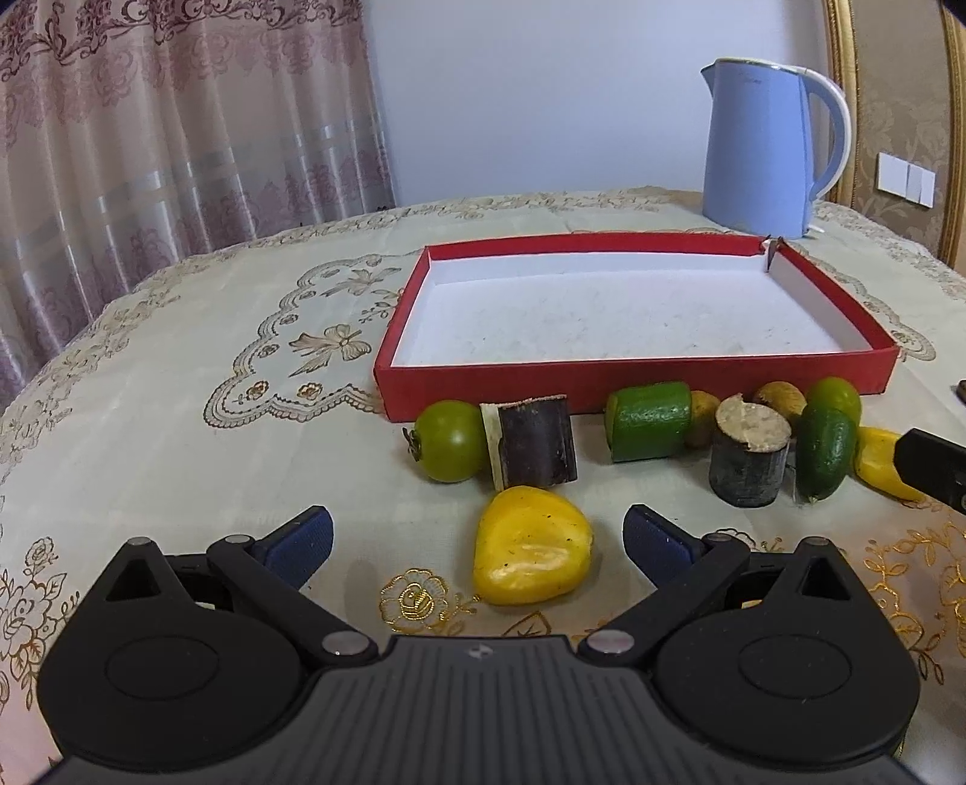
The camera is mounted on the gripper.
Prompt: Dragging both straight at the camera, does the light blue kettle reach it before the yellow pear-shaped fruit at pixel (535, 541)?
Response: No

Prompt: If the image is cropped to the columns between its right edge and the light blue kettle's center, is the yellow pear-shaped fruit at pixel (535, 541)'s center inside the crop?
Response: No

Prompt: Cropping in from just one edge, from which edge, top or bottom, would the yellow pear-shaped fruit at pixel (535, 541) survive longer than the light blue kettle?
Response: Top

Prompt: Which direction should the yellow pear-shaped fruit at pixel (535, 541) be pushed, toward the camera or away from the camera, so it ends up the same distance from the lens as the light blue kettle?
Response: Away from the camera

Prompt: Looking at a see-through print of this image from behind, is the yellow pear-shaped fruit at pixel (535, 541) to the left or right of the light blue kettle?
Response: Right

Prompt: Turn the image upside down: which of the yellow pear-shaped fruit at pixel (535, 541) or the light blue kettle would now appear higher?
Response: The yellow pear-shaped fruit

